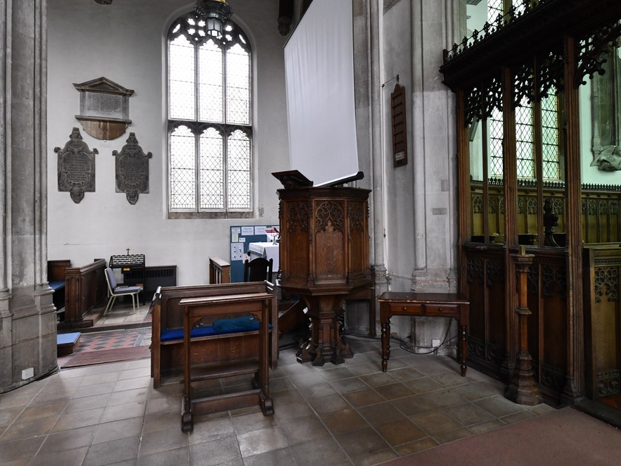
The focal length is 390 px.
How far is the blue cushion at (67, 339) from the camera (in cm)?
461.7
